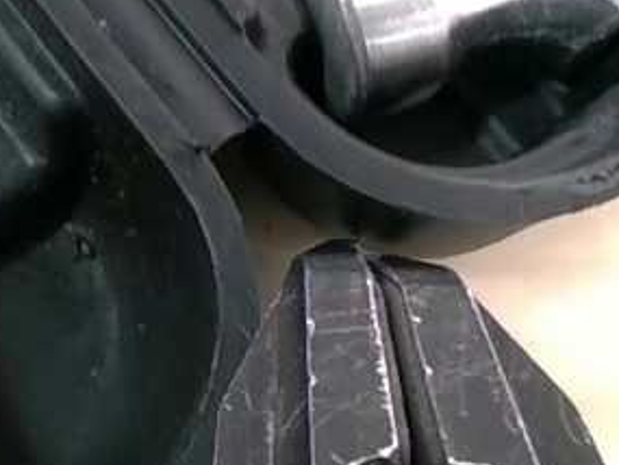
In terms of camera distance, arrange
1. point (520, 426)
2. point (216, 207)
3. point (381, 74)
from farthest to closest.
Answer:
point (381, 74), point (216, 207), point (520, 426)

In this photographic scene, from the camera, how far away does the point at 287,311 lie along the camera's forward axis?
0.079m

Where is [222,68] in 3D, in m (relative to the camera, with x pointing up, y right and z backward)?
(0.017, -0.009, -0.091)

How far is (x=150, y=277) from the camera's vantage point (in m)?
0.098

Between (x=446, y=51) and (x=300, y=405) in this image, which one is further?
(x=446, y=51)

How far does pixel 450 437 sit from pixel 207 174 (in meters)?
0.040

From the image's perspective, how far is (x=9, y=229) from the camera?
4.00 inches

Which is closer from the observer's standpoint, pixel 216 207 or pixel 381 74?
pixel 216 207

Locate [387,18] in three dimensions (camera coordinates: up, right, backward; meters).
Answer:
(0.027, 0.010, -0.110)

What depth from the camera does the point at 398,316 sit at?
0.078 metres

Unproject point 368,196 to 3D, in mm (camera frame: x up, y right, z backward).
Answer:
(4, 6, -89)

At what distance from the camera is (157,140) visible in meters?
0.088

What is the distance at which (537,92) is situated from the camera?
0.106 metres

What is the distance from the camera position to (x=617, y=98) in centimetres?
10.2

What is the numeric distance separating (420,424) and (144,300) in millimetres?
46

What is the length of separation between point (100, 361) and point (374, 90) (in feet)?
0.159

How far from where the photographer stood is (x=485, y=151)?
10.8cm

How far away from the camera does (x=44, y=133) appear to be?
0.103 metres

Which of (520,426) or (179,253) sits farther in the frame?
(179,253)

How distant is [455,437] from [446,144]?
5.4 cm

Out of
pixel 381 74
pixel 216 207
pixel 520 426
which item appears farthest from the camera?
pixel 381 74

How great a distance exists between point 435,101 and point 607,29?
0.025 metres
